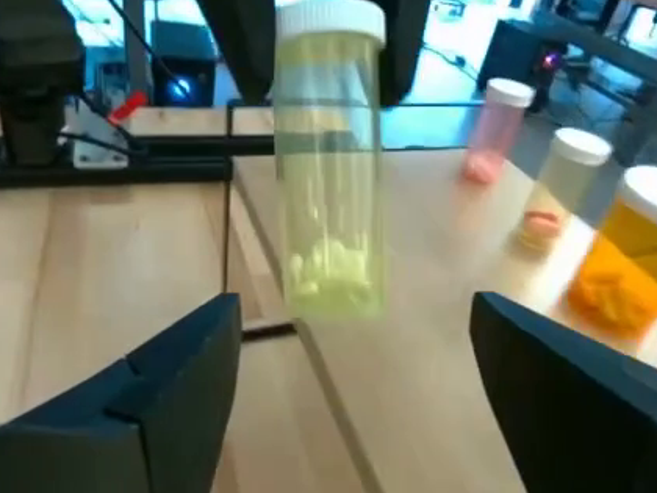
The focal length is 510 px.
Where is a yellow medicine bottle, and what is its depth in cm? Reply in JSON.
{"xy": [327, 190], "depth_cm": 9.3}
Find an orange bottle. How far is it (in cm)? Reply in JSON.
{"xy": [645, 252], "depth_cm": 20.7}
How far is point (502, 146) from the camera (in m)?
0.313
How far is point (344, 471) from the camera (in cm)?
30.4
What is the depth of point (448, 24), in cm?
425.8
